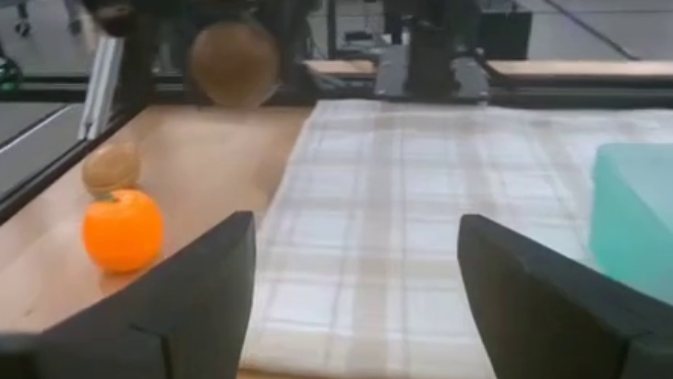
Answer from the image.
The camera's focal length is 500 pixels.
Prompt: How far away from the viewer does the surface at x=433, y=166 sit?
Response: Estimated at 0.441 m.

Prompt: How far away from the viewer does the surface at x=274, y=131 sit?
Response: Estimated at 0.526 m.

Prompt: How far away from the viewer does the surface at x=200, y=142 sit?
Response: Estimated at 0.511 m.

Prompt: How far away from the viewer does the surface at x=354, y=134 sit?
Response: Estimated at 0.499 m.

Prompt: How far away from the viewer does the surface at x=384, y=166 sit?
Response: Estimated at 0.444 m.

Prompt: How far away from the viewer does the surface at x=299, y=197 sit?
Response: Estimated at 0.404 m.

